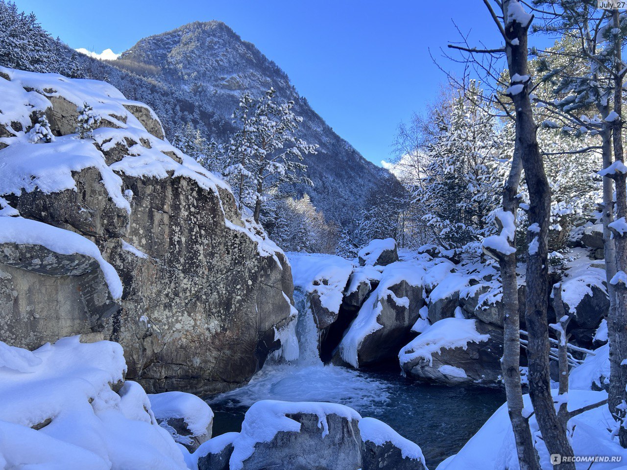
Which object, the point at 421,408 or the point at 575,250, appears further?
the point at 575,250

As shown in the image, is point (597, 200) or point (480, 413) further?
point (597, 200)

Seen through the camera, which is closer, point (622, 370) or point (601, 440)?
point (601, 440)

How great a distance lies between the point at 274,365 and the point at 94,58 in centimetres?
8112

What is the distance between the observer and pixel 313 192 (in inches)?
2672

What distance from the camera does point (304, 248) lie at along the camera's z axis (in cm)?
2939

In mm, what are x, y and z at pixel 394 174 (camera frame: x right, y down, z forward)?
(5661, -4285, 26609)

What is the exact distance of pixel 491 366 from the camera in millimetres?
11047

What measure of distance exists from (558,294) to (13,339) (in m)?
6.38

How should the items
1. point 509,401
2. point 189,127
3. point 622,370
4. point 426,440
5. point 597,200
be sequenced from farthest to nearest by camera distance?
point 189,127 > point 597,200 > point 426,440 > point 622,370 > point 509,401

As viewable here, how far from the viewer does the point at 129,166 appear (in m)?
9.45

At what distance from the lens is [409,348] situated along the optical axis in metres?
11.8

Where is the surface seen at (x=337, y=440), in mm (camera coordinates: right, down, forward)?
(359, 3043, 5609)

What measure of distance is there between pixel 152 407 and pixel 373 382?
7123 millimetres

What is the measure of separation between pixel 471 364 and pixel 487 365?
0.45 m

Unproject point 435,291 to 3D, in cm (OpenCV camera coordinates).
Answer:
(434, 199, 1346)

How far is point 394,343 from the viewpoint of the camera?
13789 millimetres

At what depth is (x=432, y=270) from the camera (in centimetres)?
1488

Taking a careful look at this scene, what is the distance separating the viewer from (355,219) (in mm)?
36656

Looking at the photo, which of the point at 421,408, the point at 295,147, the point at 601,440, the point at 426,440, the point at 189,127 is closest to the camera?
the point at 601,440

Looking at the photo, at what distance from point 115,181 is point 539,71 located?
8.38 meters

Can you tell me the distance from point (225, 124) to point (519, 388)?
8093cm

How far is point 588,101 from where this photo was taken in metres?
5.33
